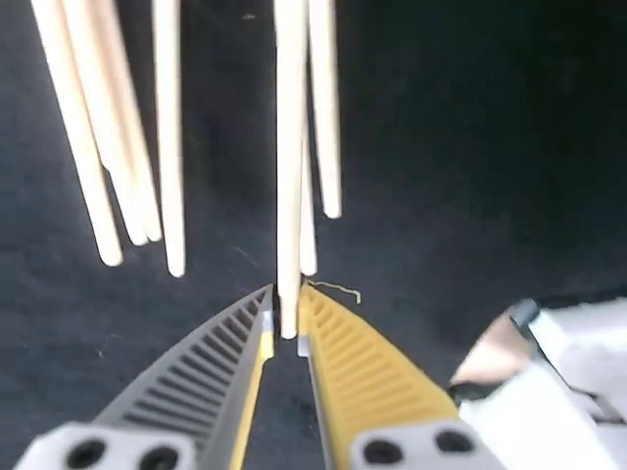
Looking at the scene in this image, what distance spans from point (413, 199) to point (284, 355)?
0.080 metres

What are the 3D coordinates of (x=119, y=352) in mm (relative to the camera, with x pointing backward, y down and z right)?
(-165, 45, -68)

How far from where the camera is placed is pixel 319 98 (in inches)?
4.83

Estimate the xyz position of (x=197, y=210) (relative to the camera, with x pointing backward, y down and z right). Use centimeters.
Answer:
(-13.9, -0.6, -3.3)

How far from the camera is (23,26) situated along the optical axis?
10.9 cm

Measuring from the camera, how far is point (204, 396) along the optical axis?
87mm

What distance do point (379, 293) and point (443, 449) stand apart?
9.0 centimetres

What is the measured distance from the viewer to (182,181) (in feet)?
0.439

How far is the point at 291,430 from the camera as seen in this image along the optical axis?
7.81 inches

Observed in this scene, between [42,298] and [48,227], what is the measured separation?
0.029 meters

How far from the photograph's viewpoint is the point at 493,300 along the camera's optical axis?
0.557 ft

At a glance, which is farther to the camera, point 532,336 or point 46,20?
point 532,336

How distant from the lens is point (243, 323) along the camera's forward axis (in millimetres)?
115

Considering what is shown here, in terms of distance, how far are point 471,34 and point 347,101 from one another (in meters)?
0.037

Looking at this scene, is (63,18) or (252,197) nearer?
(63,18)

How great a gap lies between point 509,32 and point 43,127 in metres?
0.129

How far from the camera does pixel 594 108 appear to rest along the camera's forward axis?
0.134 metres

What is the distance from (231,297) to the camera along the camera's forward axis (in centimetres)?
15.8

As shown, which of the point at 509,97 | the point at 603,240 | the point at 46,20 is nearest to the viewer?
the point at 46,20

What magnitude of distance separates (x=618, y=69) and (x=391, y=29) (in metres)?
0.069

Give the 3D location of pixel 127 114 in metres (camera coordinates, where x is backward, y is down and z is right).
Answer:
(-0.119, -0.031, -0.046)

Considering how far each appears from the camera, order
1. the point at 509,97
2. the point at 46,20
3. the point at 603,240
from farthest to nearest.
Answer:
the point at 603,240, the point at 509,97, the point at 46,20
